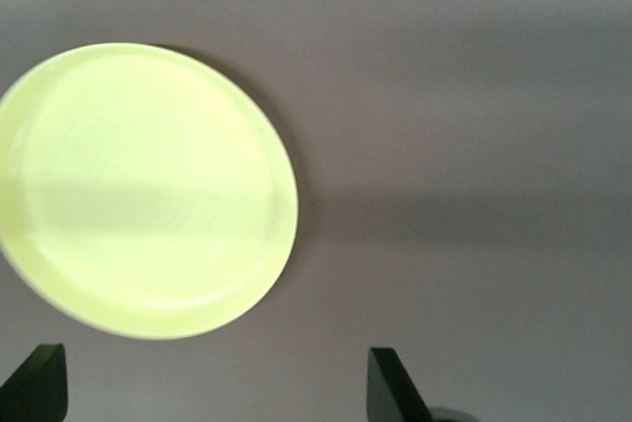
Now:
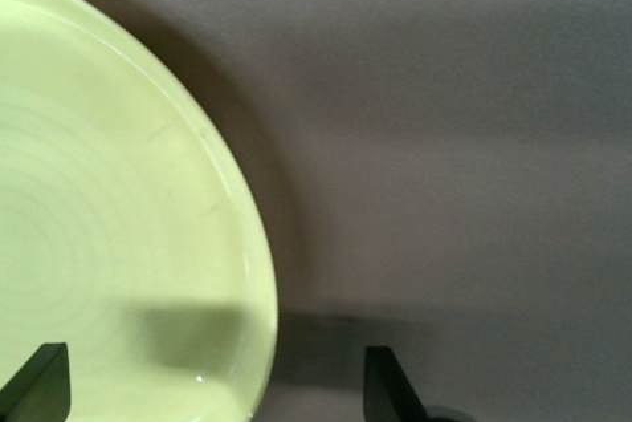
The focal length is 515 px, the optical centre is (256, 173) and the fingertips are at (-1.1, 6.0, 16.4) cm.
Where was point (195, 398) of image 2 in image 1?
[260, 253]
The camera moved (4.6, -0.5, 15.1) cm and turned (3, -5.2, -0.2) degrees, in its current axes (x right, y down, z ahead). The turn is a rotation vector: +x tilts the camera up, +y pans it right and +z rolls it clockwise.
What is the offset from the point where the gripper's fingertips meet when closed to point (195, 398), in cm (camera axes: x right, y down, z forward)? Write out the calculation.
Same point in image 1: (260, 253)
Lens distortion: small
Without the rotation = (260, 253) rotated by (-3, 5.2, 0.2) degrees = (307, 281)
Parallax in y = 281 - 398 = -117 px
Pixels from centre = 281 - 173 = 108 px
Depth = (focal length * move down - pixels from centre * move ahead) / parallax = (515 * (-0.5) - 108 * 15.1) / (-117) = (-257.5 - 1630.8) / (-117) = -1888.3 / (-117) = 16.1 cm
Right of the camera = (x - centre x) * depth / focal length = (195 - 256) * 16.1 / 515 = -1.9 cm
Down from the camera = (y - centre y) * depth / focal length = (398 - 173) * 16.1 / 515 = 7.0 cm
From the fingertips = (right, down, depth) - fingertips = (-1.9, 7.0, 16.1) - (-1.1, 6.0, 16.4) = (-0.8, 1.0, -0.3) cm
Is that point where the fingertips would close? maybe
